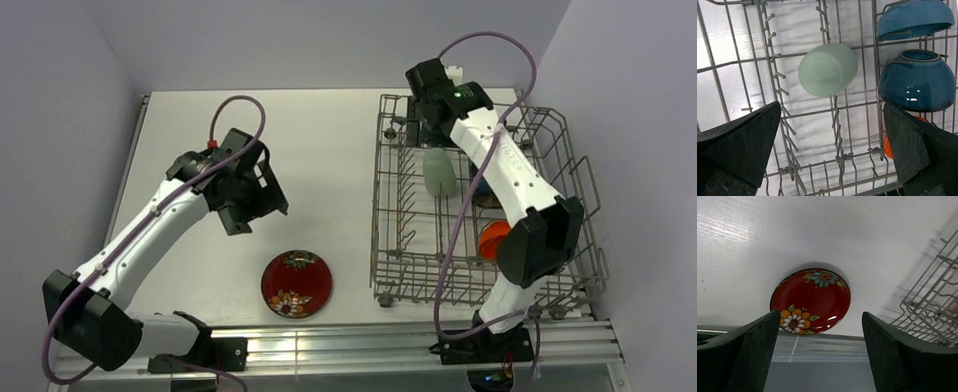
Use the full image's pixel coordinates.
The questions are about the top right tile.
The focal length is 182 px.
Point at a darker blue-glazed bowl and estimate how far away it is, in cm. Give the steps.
Location: (917, 83)
Edge pixels: (880, 77), (955, 83)
Apparent size = √((955 - 880)² + (83 - 77)²) = 75 px
Actual size ≈ 11.3 cm
Distance = focal length × actual size / apparent size = 182 × 11.3 / 75 = 27.4 cm
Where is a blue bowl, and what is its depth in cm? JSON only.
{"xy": [914, 16], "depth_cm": 24.3}
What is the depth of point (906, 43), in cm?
35.6
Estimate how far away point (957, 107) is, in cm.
42.4
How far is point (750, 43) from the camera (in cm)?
32.1
